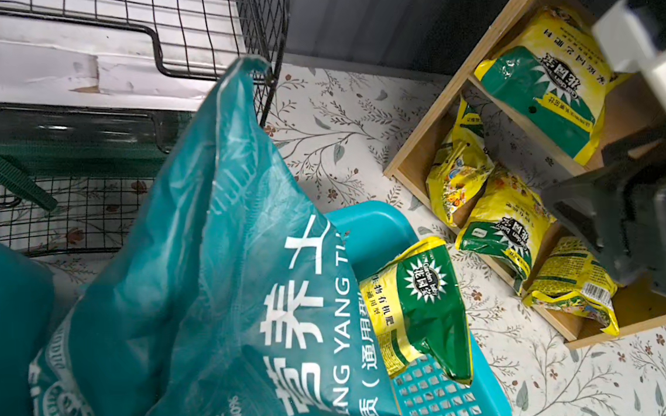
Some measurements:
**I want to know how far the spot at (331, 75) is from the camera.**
585 millimetres

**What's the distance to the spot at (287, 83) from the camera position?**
546 millimetres

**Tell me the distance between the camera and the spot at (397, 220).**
360 millimetres

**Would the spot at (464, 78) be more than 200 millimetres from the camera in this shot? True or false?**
true

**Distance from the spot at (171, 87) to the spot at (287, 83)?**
293 millimetres

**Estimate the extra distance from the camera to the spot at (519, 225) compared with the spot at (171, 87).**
221 millimetres

